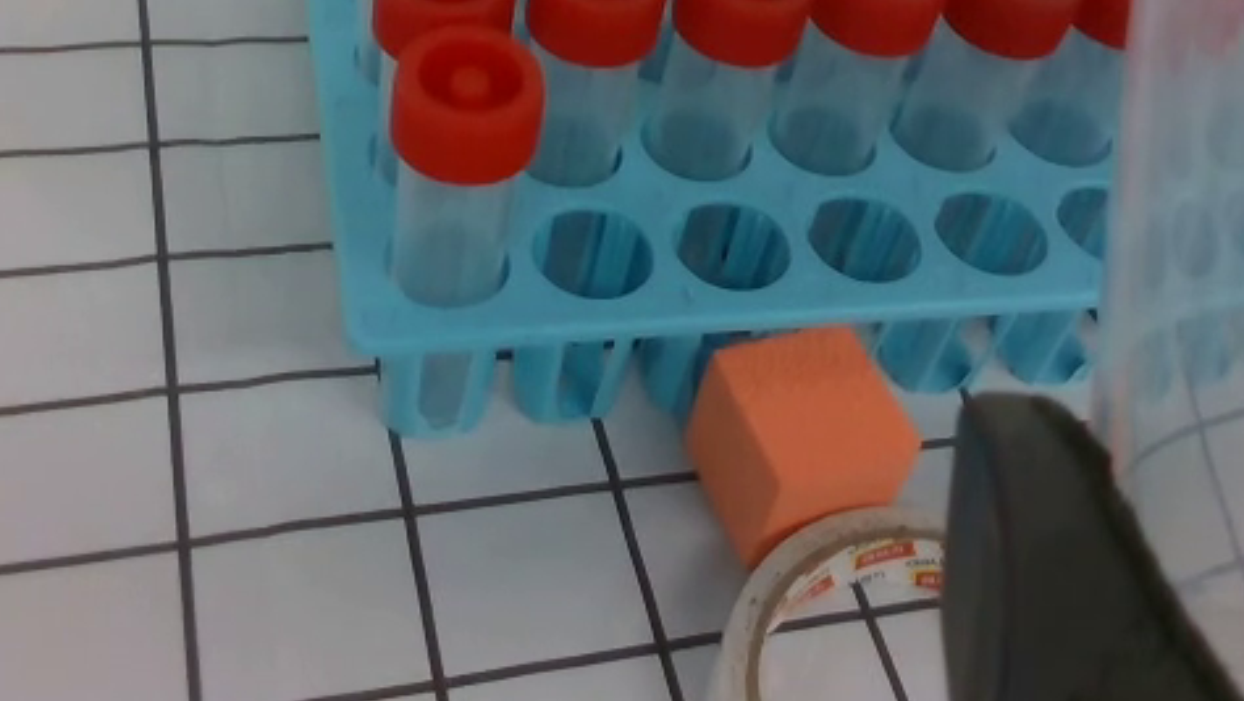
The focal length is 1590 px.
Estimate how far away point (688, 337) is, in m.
0.357
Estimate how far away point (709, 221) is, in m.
0.369
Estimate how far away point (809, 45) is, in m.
0.357
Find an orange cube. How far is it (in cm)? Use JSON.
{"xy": [799, 437], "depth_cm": 34.1}
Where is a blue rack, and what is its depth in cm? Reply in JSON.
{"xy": [652, 266], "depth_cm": 34.8}
